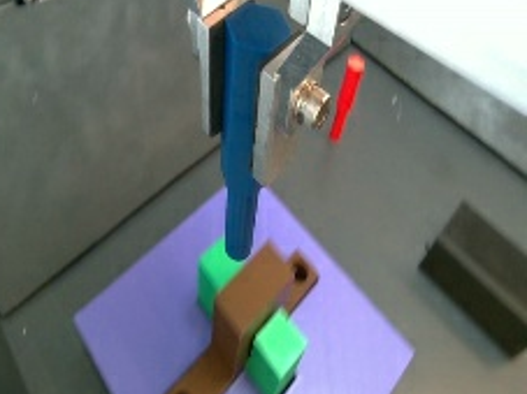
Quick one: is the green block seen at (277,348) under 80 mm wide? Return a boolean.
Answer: true
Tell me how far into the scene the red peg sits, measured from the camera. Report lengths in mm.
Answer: 467
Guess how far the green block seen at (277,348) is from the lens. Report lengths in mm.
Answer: 279
